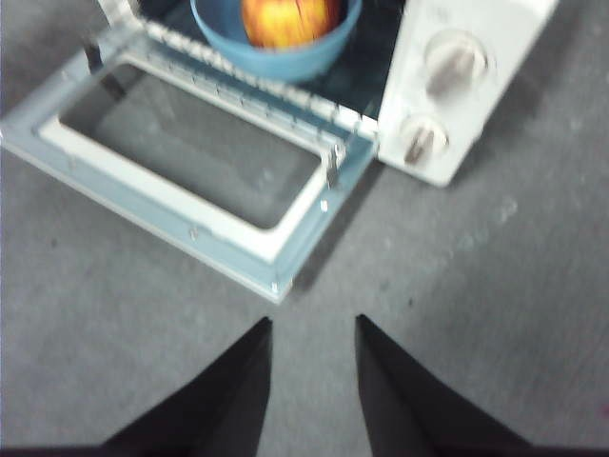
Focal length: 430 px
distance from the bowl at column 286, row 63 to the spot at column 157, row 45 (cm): 18.1
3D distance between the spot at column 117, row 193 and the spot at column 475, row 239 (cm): 29.1
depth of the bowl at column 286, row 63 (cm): 29.5
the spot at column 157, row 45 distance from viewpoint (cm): 40.7
